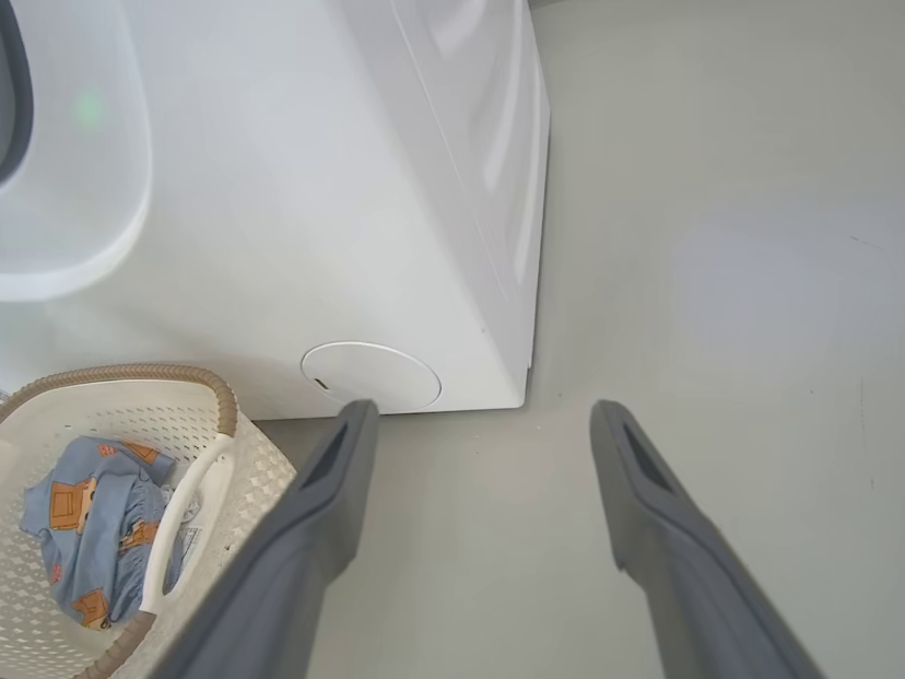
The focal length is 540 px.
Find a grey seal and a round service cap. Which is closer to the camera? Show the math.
Grey seal: pixel (2, 79), depth ≈ 25.2 cm
Round service cap: pixel (371, 377), depth ≈ 41.3 cm
Depths: 25.2 < 41.3
Answer: grey seal
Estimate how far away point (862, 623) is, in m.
0.304
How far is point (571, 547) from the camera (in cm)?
38.2
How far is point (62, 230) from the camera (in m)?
0.333
